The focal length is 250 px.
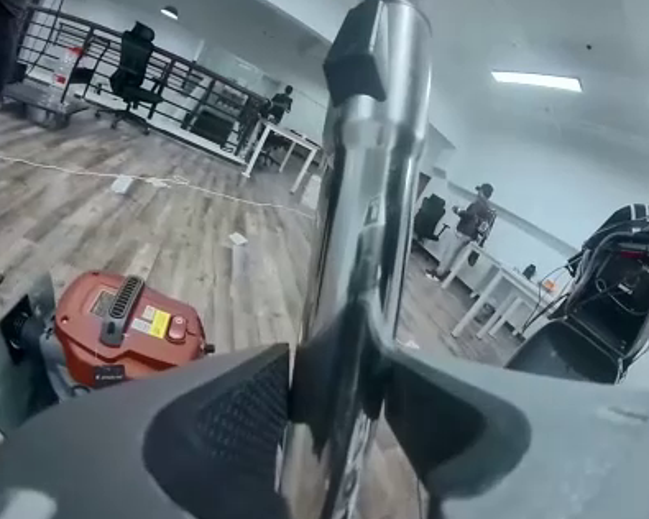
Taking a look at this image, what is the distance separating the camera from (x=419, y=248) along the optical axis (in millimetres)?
4120

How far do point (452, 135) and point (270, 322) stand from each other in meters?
4.161

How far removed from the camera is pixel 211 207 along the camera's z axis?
5.783 feet

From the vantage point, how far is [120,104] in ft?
6.897

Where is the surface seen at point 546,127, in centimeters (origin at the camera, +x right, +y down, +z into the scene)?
(318.4, -179.3, 248.8)

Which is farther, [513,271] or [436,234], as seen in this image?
[436,234]

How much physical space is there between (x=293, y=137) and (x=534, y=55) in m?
3.183

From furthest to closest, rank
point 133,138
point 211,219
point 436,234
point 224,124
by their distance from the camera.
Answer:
1. point 436,234
2. point 224,124
3. point 133,138
4. point 211,219

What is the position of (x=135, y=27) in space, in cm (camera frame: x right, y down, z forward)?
(-206.9, -237.7, 157.9)

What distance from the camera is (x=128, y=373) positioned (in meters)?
0.299

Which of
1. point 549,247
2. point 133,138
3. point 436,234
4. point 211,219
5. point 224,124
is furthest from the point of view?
point 436,234

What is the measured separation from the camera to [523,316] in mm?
2826

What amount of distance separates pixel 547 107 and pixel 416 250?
3006 mm

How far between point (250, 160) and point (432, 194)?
3032 millimetres

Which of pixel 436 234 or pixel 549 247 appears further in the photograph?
pixel 436 234

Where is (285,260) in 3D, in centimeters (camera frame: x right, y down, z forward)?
(-27.1, 0.8, 170.9)

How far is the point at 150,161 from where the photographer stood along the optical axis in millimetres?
1800

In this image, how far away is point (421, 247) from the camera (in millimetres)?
4109

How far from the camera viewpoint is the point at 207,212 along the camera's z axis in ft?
5.500

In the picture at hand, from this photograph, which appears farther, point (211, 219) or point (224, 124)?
point (224, 124)

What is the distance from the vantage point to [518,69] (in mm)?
2132

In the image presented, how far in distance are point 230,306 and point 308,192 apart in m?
2.205

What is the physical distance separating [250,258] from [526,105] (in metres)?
4.257
